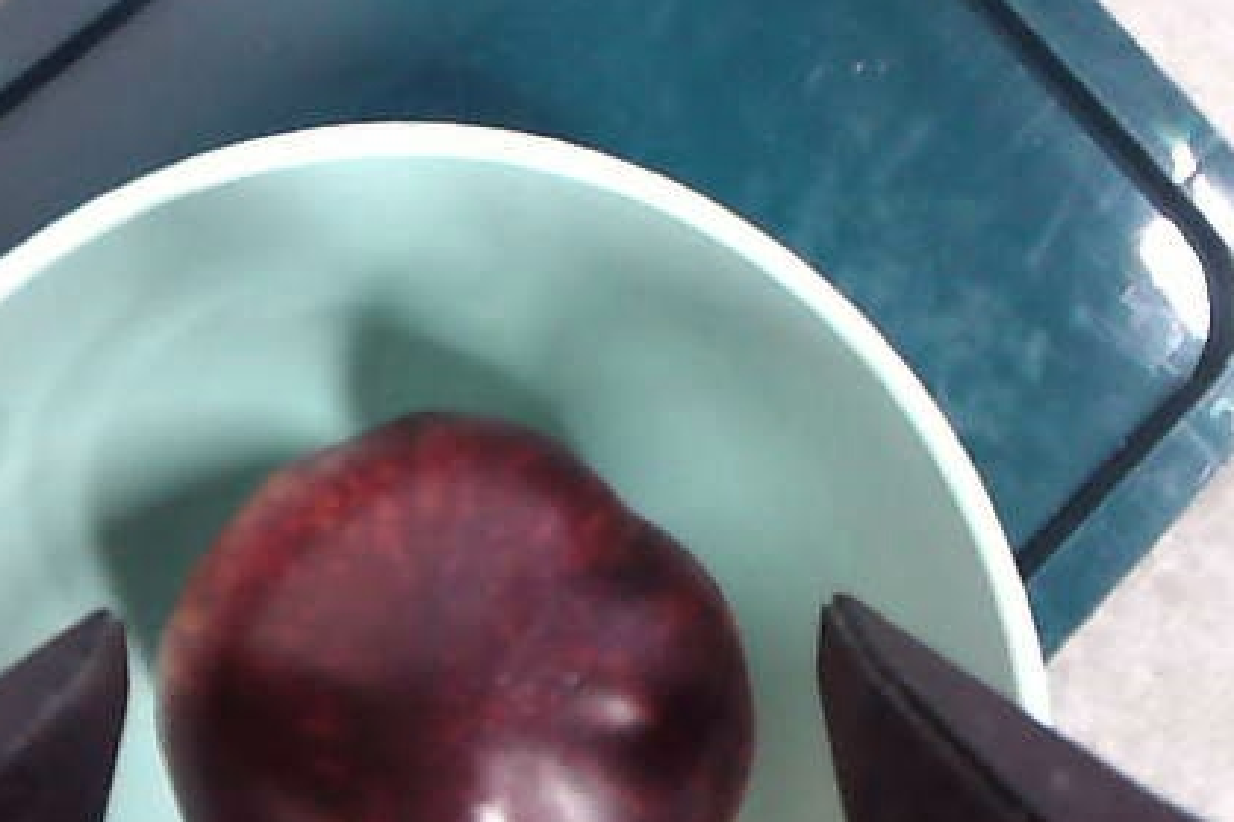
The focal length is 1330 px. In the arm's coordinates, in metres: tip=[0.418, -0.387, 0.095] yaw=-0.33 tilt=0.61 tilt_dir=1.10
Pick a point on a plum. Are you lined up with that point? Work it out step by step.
Plum: at (457, 720)
Going straight down, the gripper lands at: (489, 641)
Error right in the image ≈ -0.003 m
Error up in the image ≈ -0.006 m
Image right, in the arm's axes = (cos(yaw), sin(yaw)) = (cos(-0.33), sin(-0.33)) = (0.946, -0.324)
Image up, in the arm's axes = (-sin(yaw), cos(yaw)) = (0.324, 0.946)
Move = error right * image right + error up * image up = -0.003 * (0.946, -0.324) + (-0.006) * (0.324, 0.946) = (-0.005, -0.005) m
Target = tip + move = (0.418, -0.387) + (-0.005, -0.005) = (0.413, -0.392) m
Length of the move = sqrt((-0.005)^2 + (-0.005)^2) = 0.007 m
Lined up (within 0.02 m)? 0.007 < 0.02, so yes
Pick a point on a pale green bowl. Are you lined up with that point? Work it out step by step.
Pale green bowl: at (402, 246)
Going straight down, the gripper lands at: (489, 641)
Error right in the image ≈ -0.008 m
Error up in the image ≈ 0.045 m
Image right, in the arm's axes = (cos(yaw), sin(yaw)) = (cos(-0.33), sin(-0.33)) = (0.946, -0.324)
Image up, in the arm's axes = (-sin(yaw), cos(yaw)) = (0.324, 0.946)
Move = error right * image right + error up * image up = -0.008 * (0.946, -0.324) + 0.045 * (0.324, 0.946) = (0.007, 0.045) m
Target = tip + move = (0.418, -0.387) + (0.007, 0.045) = (0.425, -0.342) m
Length of the move = sqrt(0.007^2 + 0.045^2) = 0.046 m
Lined up (within 0.02 m)? 0.046 >= 0.02, so no
